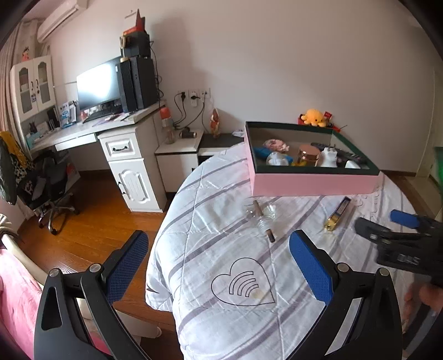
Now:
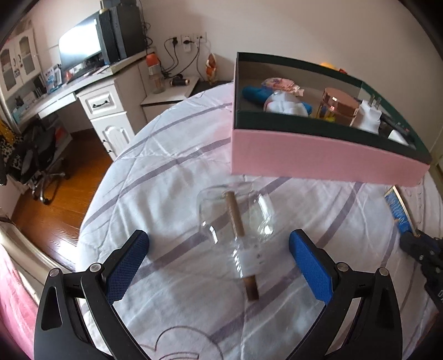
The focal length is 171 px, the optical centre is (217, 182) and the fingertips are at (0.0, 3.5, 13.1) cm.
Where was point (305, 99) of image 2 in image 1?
[289, 152]
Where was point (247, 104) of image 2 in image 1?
[258, 160]
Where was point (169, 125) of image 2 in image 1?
[211, 172]
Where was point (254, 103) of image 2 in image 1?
[260, 158]
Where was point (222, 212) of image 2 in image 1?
[252, 211]
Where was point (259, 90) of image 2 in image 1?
[261, 150]
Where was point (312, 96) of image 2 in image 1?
[294, 148]
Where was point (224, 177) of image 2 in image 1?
[249, 197]
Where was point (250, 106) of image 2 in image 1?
[260, 161]
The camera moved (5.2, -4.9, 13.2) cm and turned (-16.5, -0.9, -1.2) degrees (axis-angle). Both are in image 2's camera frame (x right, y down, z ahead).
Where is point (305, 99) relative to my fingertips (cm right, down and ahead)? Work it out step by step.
In image 1: (289, 152)
Lens distortion: too large to triangulate
Estimated depth ≈ 22.2 cm
Right of the camera ≈ 14.0 cm
Down from the camera ≈ -13.2 cm
From the fingertips = (right, down, depth) − fingertips = (14.0, -13.2, 22.2) − (0.0, 3.5, 13.1) = (14.0, -16.7, 9.1) cm
Between the fingers? no
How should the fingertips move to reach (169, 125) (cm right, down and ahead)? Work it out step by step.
In image 1: (211, 172)
Lens distortion: too large to triangulate
Estimated depth ≈ 18.6 cm
Right of the camera ≈ -5.6 cm
Down from the camera ≈ -6.6 cm
From the fingertips = (right, down, depth) − fingertips = (-5.6, -6.6, 18.6) − (0.0, 3.5, 13.1) = (-5.6, -10.1, 5.5) cm
Between the fingers? no
